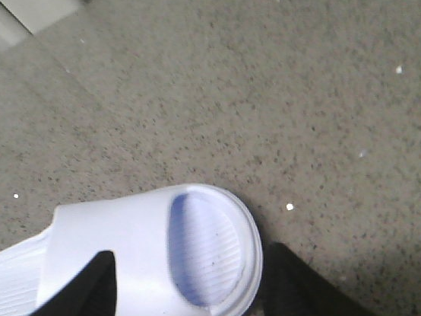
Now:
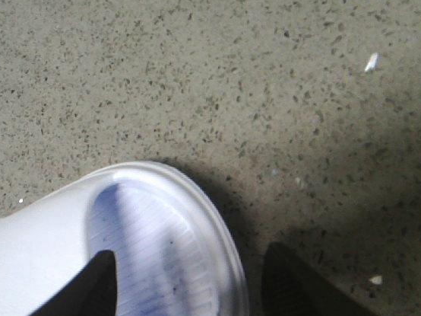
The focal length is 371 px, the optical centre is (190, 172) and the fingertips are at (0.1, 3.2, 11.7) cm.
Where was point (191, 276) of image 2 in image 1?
[226, 254]
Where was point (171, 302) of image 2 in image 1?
[210, 270]
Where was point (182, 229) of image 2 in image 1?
[227, 226]
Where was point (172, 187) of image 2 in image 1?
[226, 199]
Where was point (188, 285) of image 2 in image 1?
[224, 259]
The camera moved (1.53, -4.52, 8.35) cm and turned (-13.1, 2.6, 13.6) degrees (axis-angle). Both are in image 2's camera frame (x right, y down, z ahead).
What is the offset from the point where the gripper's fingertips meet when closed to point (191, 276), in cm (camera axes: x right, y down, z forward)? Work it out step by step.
In image 1: (226, 254)
Lens distortion: small
Corrected for the turn = (226, 254) rotated by (13.1, -2.6, -13.6) degrees = (216, 160)
Parallax in y = 160 − 276 = -116 px
Pixels from centre = 160 − 172 = -12 px
Depth = (focal length × move down − pixels from centre × move ahead) ÷ parallax = (371 × (-4.52) − (-12) × 8.35) ÷ (-116) = (-1676.92 − (-100.2)) ÷ (-116) = -1576.72 ÷ (-116) = 13.6 cm
Right of the camera = (x − centre x) × depth ÷ focal length = (191 − 190) × 13.6 ÷ 371 = 0.0 cm
Down from the camera = (y − centre y) × depth ÷ focal length = (276 − 172) × 13.6 ÷ 371 = 3.8 cm
From the fingertips = (right, down, depth) − fingertips = (0.0, 3.8, 13.6) − (0.1, 3.2, 11.7) = (-0.1, 0.6, 1.9) cm
Between the fingers? no
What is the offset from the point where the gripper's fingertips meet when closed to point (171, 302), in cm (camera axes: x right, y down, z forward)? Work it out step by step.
In image 1: (210, 270)
Lens distortion: small
Corrected for the turn = (210, 270) rotated by (13.1, -2.6, -13.6) degrees = (205, 178)
Parallax in y = 178 − 302 = -124 px
Pixels from centre = 178 − 172 = 6 px
Depth = (focal length × move down − pixels from centre × move ahead) ÷ parallax = (371 × (-4.52) − 6 × 8.35) ÷ (-124) = (-1676.92 − 50.1) ÷ (-124) = -1727.02 ÷ (-124) = 13.9 cm
Right of the camera = (x − centre x) × depth ÷ focal length = (171 − 190) × 13.9 ÷ 371 = -0.7 cm
Down from the camera = (y − centre y) × depth ÷ focal length = (302 − 172) × 13.9 ÷ 371 = 4.9 cm
From the fingertips = (right, down, depth) − fingertips = (-0.7, 4.9, 13.9) − (0.1, 3.2, 11.7) = (-0.8, 1.7, 2.2) cm
Between the fingers? no
